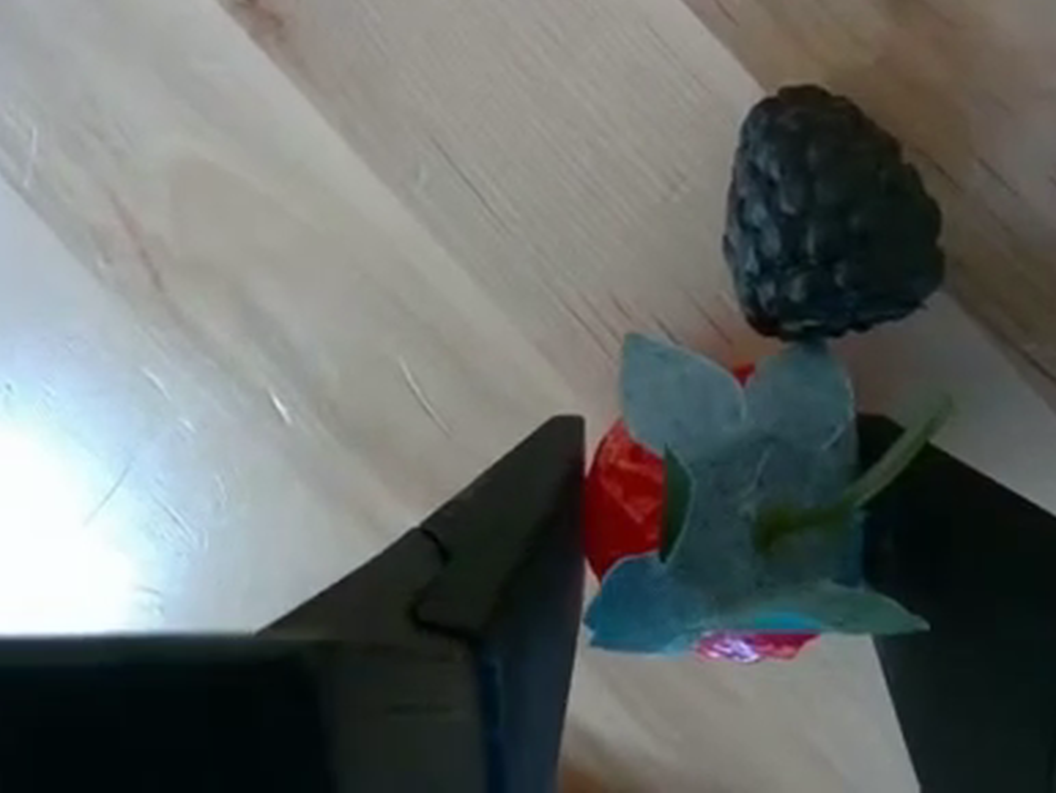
Q1. I'm about to grab the grey-green leaf @ 679,386. How wide is it?
A1. It's about 12 mm across.

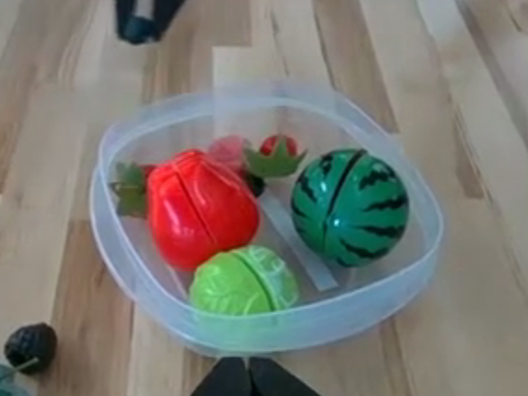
Q2. I'm about to grab the striped melon @ 348,194. How wide is it?
A2. It's about 60 mm across.

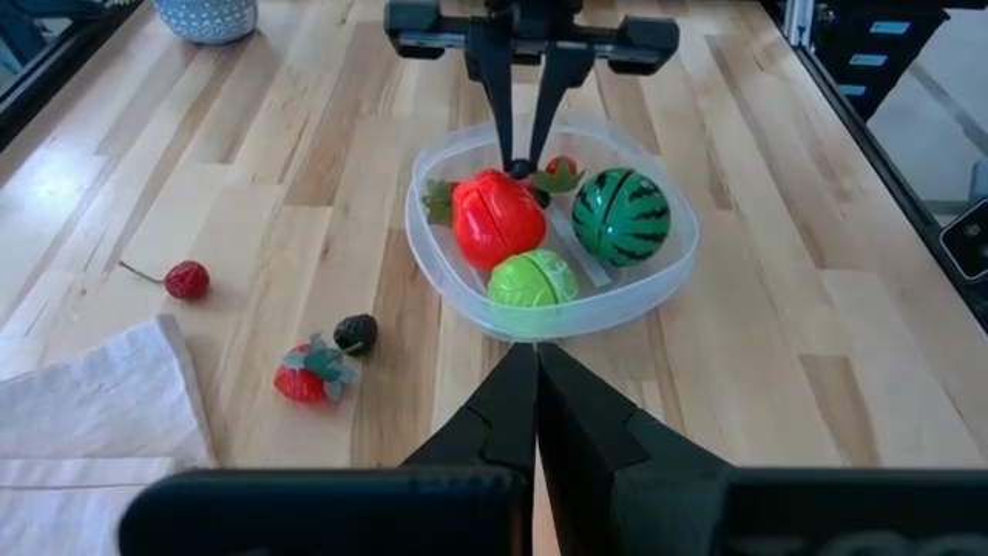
Q3. I'm about to grab the dark berry @ 355,331. How wide is it?
A3. It's about 25 mm across.

